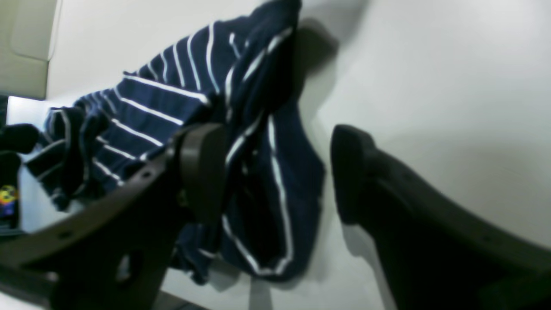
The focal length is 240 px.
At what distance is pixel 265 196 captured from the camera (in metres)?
0.152

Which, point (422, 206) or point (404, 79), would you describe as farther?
point (404, 79)

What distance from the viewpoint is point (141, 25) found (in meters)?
0.283

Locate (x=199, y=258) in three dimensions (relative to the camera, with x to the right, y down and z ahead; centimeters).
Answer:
(-5.2, 7.1, 16.1)

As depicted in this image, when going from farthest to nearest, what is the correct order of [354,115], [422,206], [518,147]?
[354,115] > [518,147] > [422,206]

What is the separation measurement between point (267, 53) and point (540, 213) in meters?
0.145

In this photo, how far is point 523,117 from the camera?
0.315 ft

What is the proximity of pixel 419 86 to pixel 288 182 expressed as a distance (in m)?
0.086

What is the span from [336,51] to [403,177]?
0.325 ft

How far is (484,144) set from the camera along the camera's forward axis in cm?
10.3

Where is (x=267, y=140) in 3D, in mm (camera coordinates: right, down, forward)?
(-6, -10, 152)

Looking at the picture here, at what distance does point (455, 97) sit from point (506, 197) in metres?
0.048

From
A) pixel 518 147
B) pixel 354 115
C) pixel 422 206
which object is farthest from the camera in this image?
pixel 354 115

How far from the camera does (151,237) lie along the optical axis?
0.074m

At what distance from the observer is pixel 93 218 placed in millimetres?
59

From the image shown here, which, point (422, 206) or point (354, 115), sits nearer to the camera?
point (422, 206)

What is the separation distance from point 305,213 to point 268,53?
0.318ft

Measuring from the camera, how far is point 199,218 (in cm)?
9.6

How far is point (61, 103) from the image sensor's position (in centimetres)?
47.7

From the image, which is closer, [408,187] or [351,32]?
[408,187]

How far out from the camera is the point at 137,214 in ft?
0.221

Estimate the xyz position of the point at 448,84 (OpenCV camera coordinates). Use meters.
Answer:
(0.082, -0.034, 0.111)

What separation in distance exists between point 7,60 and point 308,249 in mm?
819
